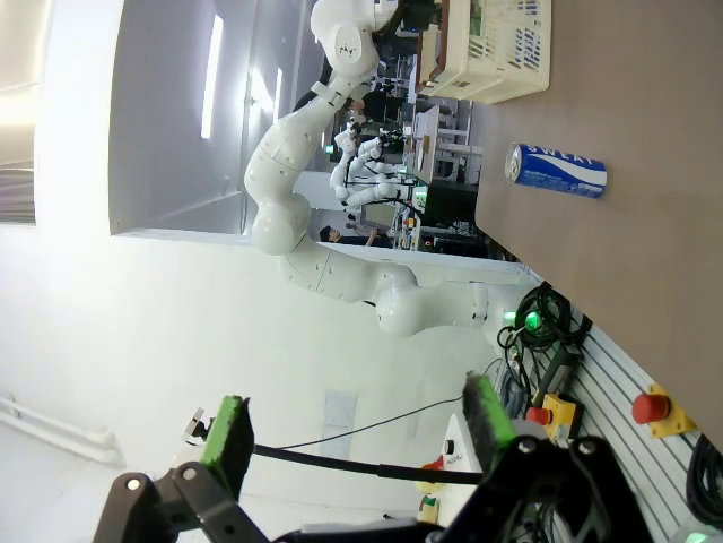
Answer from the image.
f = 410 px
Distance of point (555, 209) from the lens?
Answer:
roughly 0.611 m
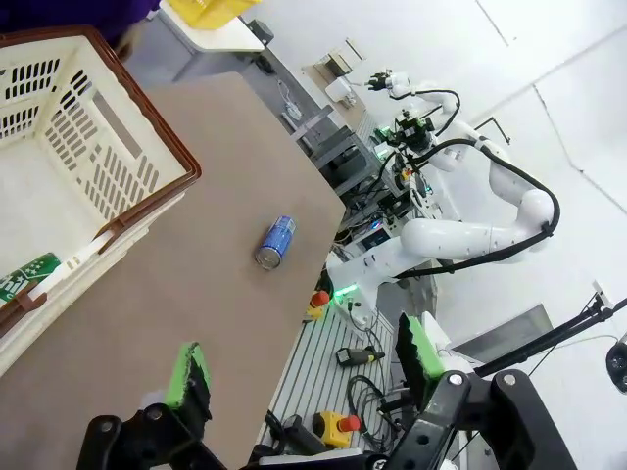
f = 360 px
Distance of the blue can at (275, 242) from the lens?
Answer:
roughly 0.700 m
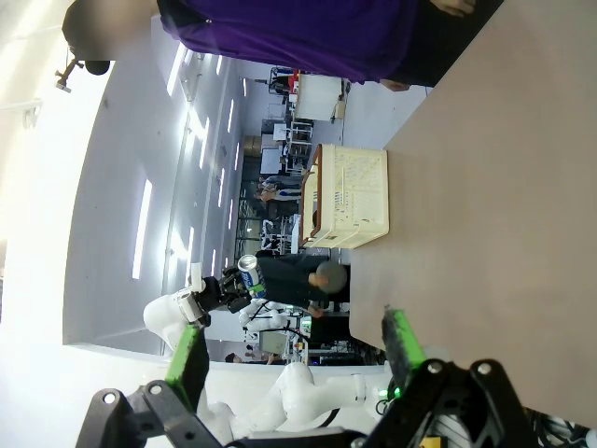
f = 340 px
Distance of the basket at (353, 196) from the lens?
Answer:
roughly 0.917 m
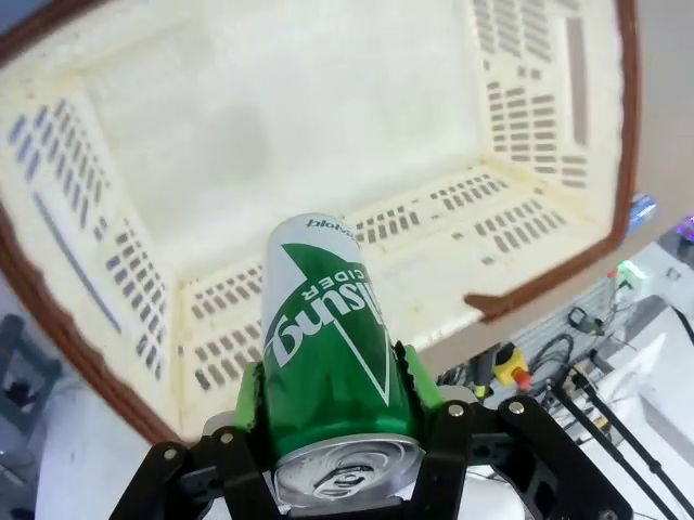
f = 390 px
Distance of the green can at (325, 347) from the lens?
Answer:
roughly 0.127 m
